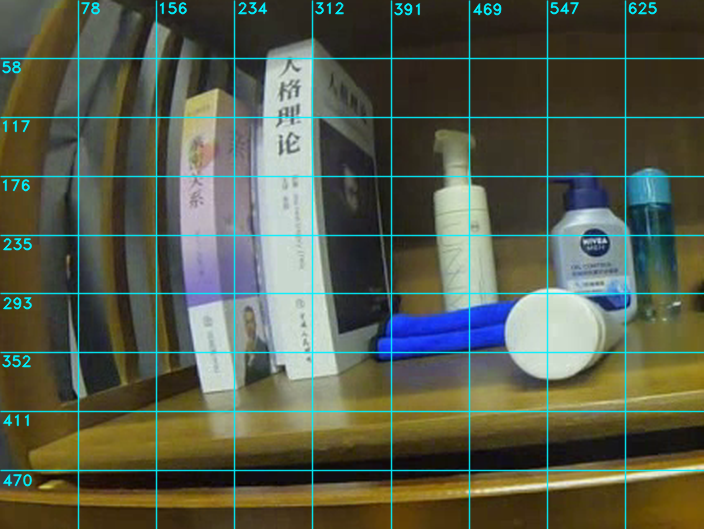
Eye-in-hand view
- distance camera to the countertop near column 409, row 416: 6.9 inches
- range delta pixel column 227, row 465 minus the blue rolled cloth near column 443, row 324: -6.4 inches
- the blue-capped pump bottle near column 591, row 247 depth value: 14.4 inches
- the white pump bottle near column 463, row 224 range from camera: 16.0 inches
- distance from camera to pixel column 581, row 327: 7.3 inches
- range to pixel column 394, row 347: 13.5 inches
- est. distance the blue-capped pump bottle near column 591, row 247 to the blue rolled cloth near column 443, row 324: 5.1 inches
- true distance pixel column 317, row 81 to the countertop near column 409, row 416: 11.2 inches
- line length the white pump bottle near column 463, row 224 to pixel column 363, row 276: 3.4 inches
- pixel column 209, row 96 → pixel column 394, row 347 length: 9.8 inches
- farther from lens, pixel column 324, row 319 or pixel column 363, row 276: pixel column 363, row 276
